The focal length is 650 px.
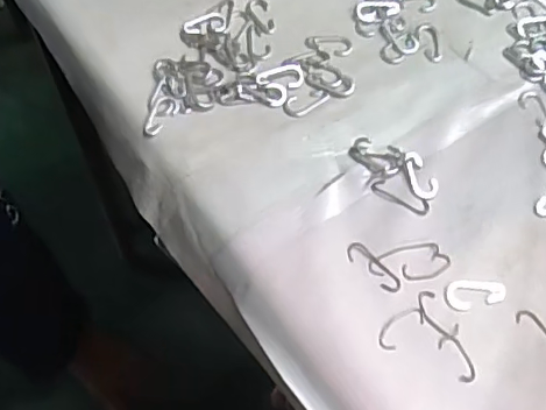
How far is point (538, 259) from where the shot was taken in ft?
1.409

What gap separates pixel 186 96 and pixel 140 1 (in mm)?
103

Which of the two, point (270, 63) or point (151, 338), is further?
point (151, 338)

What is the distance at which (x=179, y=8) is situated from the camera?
0.526 m

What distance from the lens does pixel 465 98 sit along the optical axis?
1.614 ft

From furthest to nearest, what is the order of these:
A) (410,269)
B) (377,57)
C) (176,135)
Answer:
(377,57) > (176,135) > (410,269)

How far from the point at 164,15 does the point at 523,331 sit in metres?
0.351

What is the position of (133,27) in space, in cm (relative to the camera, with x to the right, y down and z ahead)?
(-11.0, -14.0, 50.8)

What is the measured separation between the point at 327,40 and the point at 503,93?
13.9 centimetres

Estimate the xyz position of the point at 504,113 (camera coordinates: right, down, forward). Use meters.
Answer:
(0.170, -0.067, 0.484)

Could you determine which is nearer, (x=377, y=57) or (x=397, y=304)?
(x=397, y=304)

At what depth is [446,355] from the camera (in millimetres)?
395

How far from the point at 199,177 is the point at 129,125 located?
0.070 metres

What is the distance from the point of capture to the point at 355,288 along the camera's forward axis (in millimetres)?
412

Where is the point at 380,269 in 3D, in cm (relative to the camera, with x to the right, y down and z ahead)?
(6.9, 4.1, 42.0)

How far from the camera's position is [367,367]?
15.28 inches

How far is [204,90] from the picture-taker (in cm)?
48.8

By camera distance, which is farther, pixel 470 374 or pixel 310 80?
pixel 310 80

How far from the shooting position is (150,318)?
114.6 cm

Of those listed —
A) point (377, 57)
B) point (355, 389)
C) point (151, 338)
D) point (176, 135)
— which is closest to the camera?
point (355, 389)

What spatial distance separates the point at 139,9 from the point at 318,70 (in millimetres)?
153

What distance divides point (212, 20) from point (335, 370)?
29.3cm

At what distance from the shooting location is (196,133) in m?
0.467
